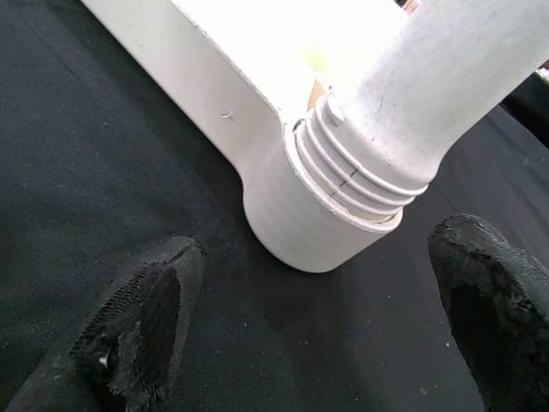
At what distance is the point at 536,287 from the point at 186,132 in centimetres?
15.7

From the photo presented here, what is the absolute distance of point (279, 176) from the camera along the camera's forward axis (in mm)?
145

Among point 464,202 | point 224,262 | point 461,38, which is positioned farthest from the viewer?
point 464,202

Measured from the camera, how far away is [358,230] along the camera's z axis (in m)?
0.142

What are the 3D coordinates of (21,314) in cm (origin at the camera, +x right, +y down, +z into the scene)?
(-7.0, 3.0, 10.7)

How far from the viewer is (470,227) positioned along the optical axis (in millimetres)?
84

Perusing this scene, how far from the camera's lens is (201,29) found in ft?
0.508

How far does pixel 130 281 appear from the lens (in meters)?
0.072

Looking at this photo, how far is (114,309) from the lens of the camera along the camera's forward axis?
2.61 inches

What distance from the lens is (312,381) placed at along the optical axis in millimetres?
144

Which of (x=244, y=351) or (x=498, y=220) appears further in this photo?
(x=498, y=220)

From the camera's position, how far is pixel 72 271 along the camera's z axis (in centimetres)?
12.1

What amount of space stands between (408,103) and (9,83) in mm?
150

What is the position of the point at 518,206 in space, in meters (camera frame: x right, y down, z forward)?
(0.250, 0.000, 0.387)

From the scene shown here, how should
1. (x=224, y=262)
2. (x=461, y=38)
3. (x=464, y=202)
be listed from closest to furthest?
(x=461, y=38) < (x=224, y=262) < (x=464, y=202)

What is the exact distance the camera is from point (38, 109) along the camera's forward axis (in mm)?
151

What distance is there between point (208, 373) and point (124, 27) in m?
0.154

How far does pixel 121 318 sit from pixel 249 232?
10.6 centimetres

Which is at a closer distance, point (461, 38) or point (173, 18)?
point (461, 38)

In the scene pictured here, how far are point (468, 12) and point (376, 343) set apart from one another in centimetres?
13.5

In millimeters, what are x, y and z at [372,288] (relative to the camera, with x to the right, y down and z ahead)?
(49, 42, 193)

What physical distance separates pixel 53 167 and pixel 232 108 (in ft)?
0.233
